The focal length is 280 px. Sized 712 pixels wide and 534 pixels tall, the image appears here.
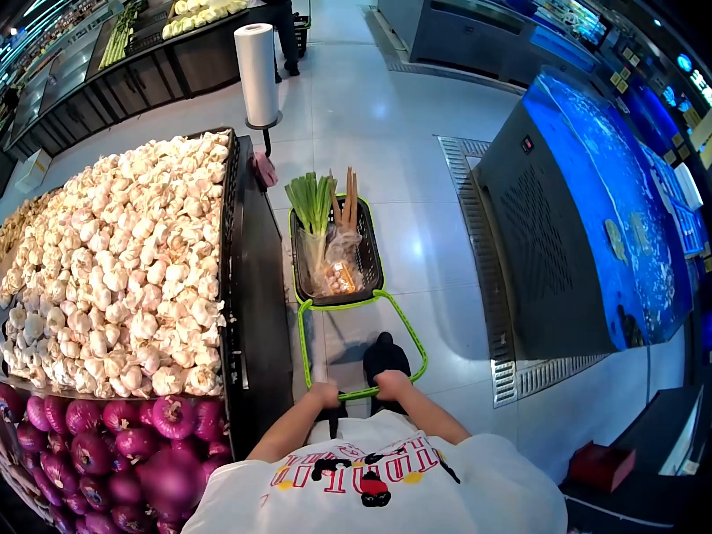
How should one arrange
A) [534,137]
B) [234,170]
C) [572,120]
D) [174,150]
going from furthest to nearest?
[534,137] > [572,120] > [234,170] > [174,150]

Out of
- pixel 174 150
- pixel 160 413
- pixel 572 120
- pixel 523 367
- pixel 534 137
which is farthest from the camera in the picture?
pixel 523 367

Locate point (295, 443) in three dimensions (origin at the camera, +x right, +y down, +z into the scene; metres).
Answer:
(-0.110, 0.336, 0.433)

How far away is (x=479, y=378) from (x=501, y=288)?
0.584 m

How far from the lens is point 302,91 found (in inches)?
78.54

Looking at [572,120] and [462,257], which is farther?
[462,257]

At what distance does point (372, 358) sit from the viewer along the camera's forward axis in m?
1.310

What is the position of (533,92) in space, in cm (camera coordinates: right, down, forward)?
(105.8, -101.7, 110.6)

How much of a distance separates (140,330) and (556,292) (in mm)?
1658

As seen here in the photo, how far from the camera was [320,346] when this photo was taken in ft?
4.656

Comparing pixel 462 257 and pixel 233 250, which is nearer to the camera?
pixel 233 250

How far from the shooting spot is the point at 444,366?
1.459m

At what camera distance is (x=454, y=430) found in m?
0.429

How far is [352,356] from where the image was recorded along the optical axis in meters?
1.386

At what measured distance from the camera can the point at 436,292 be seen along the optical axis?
1.577m

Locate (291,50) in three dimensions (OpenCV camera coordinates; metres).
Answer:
(-0.543, -1.922, 1.815)

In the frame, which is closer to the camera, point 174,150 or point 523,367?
point 174,150

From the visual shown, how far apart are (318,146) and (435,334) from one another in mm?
1476

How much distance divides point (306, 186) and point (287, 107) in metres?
1.330

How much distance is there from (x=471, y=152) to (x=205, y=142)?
1.972 metres

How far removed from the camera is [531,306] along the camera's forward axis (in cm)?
135.5

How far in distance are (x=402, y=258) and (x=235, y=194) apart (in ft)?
3.742

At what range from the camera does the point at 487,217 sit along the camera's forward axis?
1749 mm
